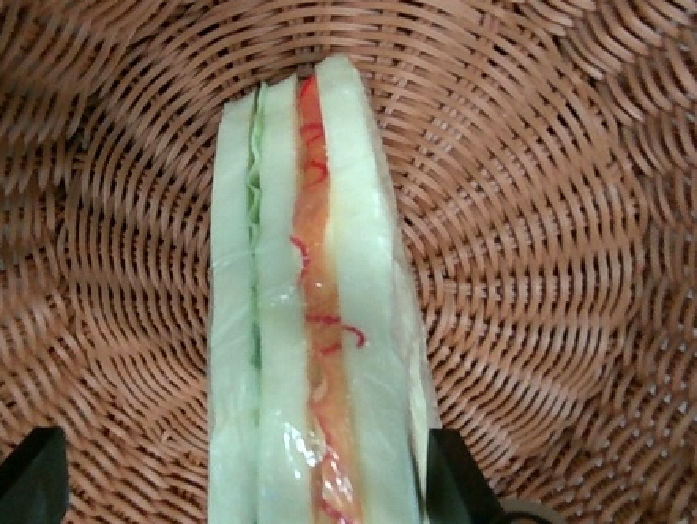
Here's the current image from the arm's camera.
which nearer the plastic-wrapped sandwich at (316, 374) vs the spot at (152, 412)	the plastic-wrapped sandwich at (316, 374)
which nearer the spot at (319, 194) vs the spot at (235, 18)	the spot at (319, 194)
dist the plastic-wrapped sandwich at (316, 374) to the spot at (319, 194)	1.9 inches
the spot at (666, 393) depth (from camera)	8.7 inches
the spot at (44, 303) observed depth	9.1 inches
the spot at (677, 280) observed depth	8.4 inches
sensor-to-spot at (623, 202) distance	8.4 inches
